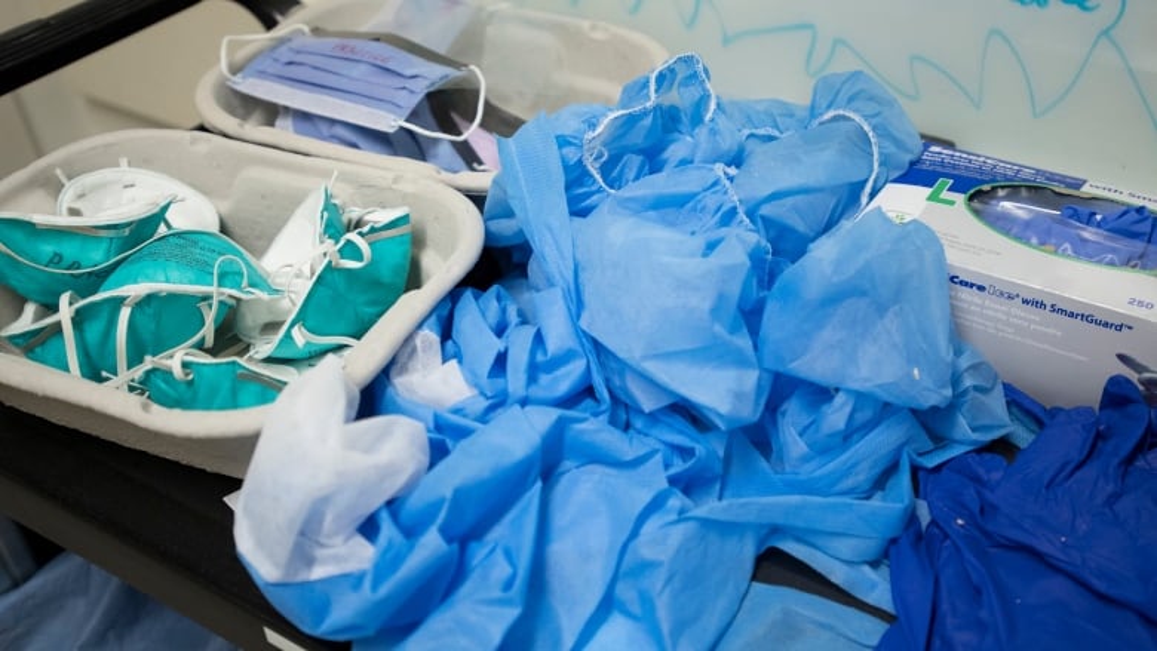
> Which of the surface at (772, 6) and the surface at (941, 488) is at the front, depth-wise? Format: JSON
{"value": "surface at (941, 488)"}
> Report the depth value at the green n95 mask at (328, 279). (Unit: inches) Format: JSON
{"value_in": 32.7}
> How far is the green n95 mask at (328, 279) to the surface at (657, 289) (inches)? Format: JSON
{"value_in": 8.3}
> How far does the surface at (401, 395) lie from the point of view of this shot (inches)? Format: JSON
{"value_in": 31.9}
> how far is it the surface at (941, 488) to the surface at (401, 395)
(Unit: inches) Format: JSON
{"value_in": 13.3}
